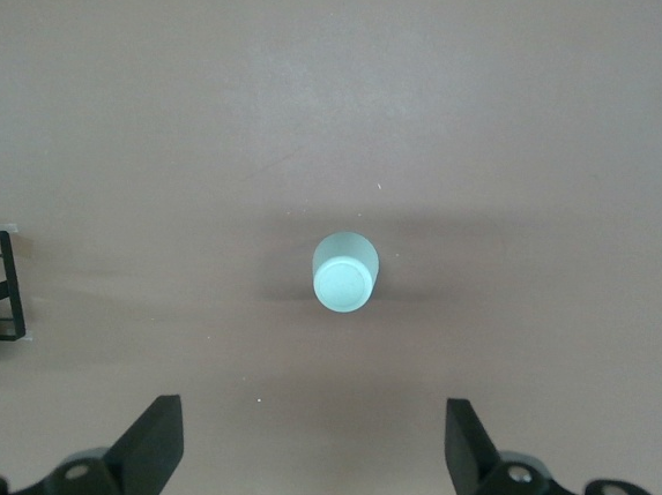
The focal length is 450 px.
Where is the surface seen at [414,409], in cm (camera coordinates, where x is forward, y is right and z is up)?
(54.3, 10.2, -19.8)

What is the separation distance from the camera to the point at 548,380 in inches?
20.66

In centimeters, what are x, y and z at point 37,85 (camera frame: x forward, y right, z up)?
(49.0, -31.6, 17.5)

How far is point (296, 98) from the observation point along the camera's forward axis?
476mm

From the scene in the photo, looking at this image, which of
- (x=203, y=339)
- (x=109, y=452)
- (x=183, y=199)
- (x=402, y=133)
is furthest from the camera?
(x=203, y=339)

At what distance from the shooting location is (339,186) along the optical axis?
1.616 feet

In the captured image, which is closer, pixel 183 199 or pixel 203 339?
pixel 183 199

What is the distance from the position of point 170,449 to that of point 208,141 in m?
0.40

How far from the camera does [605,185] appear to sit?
473 millimetres

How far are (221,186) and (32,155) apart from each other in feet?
0.70

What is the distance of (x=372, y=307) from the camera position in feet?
1.71

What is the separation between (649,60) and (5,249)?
738 mm

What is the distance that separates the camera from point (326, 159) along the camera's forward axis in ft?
1.60

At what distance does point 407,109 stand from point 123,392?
482 mm

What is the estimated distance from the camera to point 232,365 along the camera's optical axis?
54.6cm

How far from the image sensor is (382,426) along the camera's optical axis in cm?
55.1

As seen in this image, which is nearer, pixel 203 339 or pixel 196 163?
pixel 196 163

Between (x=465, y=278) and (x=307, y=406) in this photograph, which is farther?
(x=307, y=406)

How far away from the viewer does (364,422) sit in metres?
0.55

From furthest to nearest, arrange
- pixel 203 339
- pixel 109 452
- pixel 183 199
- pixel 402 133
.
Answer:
1. pixel 203 339
2. pixel 183 199
3. pixel 402 133
4. pixel 109 452

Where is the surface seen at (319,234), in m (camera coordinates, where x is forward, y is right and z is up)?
(0.506, -0.013, 0.014)

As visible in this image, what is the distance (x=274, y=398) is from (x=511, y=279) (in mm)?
317

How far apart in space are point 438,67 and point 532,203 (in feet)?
0.59
